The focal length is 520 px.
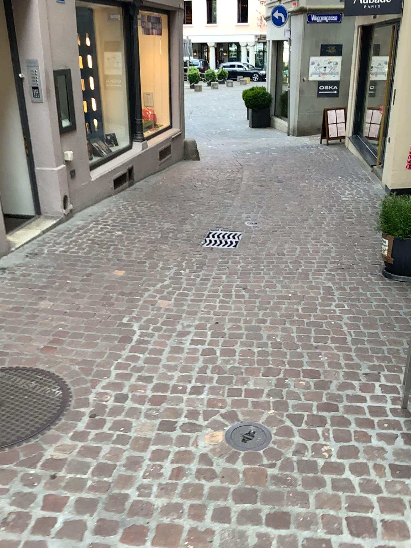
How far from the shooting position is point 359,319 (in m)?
3.54

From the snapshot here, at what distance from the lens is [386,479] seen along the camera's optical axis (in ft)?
6.79

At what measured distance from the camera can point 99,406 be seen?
8.70 ft

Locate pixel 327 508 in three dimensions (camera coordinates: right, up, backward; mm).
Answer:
(459, -880, -1946)

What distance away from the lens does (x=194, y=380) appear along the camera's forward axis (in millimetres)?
2892

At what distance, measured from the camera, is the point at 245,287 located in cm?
419

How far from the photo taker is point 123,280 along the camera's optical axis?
4.33m

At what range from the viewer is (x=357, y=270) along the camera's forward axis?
4.41 meters

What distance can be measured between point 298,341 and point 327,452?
1.10 meters

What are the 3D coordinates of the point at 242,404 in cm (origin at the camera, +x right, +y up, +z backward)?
(19, -67, -265)

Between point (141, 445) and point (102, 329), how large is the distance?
126cm

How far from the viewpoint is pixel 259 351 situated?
3192 mm

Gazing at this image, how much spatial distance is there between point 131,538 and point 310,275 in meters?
2.90

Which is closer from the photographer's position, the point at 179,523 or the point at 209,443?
the point at 179,523

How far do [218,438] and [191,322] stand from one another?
4.28 ft

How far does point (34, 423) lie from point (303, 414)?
1305mm

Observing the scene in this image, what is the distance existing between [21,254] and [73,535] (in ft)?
11.4

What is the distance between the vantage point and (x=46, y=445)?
93.1 inches

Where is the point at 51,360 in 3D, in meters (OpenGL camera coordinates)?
(-0.91, -0.51, -3.09)
